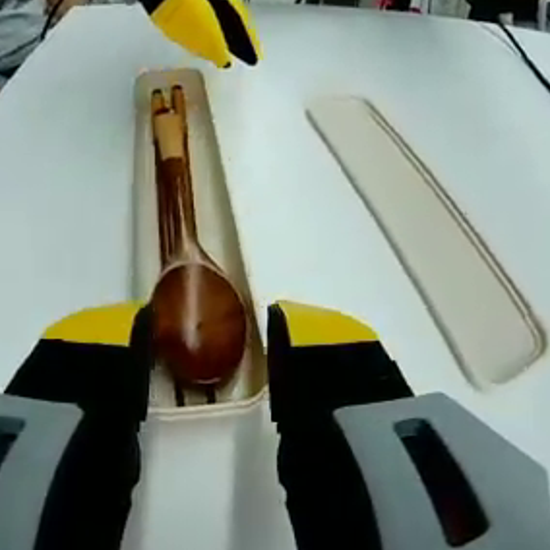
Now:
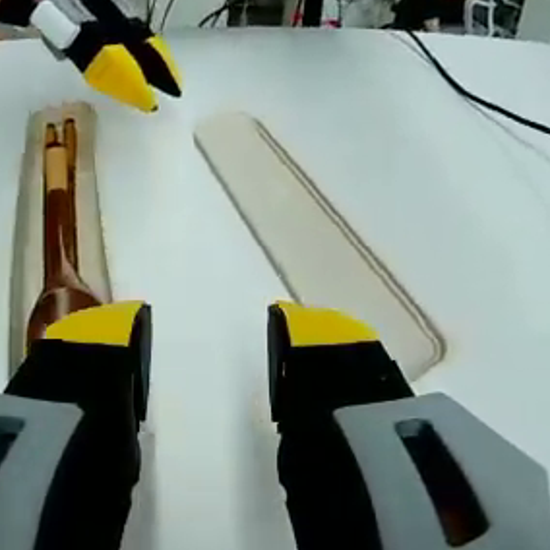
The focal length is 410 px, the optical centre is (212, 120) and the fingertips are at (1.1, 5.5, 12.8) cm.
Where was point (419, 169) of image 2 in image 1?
[518, 163]
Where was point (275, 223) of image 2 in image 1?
[393, 205]
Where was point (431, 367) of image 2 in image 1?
[533, 361]
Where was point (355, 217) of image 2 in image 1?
[464, 205]
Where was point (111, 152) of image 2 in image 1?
[224, 122]
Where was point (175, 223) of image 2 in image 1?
[297, 199]
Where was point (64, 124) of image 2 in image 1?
[172, 91]
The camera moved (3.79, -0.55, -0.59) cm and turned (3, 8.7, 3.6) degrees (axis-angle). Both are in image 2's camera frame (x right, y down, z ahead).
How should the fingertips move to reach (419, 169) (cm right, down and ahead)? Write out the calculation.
Same point in image 1: (518, 163)
Lens distortion: too large to triangulate
Estimated depth ~ 28.9 cm
Right of the camera ~ 16.1 cm
Down from the camera ~ 3.8 cm
From the fingertips = (right, down, depth) - fingertips = (16.1, 3.8, 28.9) - (1.1, 5.5, 12.8) = (15.0, -1.7, 16.1) cm
Is that point where the fingertips would close? no
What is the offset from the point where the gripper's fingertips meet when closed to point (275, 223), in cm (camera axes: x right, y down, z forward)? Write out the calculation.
Same point in image 1: (393, 205)
Lens distortion: too large to triangulate
Estimated depth ~ 24.1 cm
Right of the camera ~ 3.8 cm
Down from the camera ~ 6.2 cm
From the fingertips = (right, down, depth) - fingertips = (3.8, 6.2, 24.1) - (1.1, 5.5, 12.8) = (2.7, 0.7, 11.3) cm
Is that point where the fingertips would close? no
